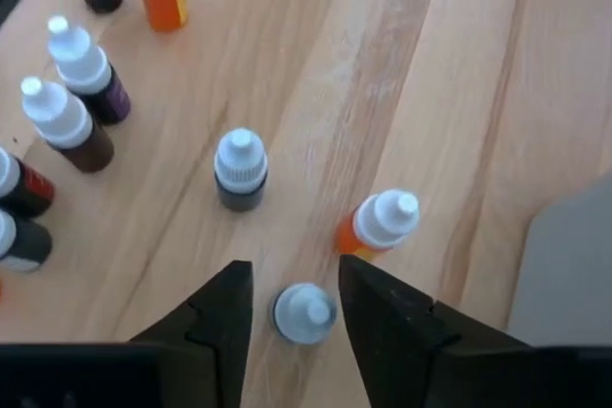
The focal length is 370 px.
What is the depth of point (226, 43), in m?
0.17
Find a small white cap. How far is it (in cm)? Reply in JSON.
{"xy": [240, 156], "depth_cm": 11.2}
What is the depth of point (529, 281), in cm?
14.1
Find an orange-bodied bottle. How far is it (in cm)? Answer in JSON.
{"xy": [381, 221], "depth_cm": 11.6}
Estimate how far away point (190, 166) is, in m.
0.15
